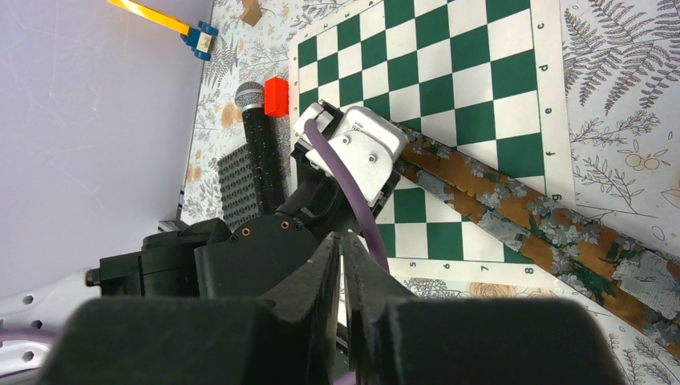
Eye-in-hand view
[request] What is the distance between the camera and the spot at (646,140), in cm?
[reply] 24.8
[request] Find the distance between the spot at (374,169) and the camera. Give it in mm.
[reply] 214
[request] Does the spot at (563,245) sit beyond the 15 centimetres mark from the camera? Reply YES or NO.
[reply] YES
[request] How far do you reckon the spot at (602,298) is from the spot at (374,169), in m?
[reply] 0.203
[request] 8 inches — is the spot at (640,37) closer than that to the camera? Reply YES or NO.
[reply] NO
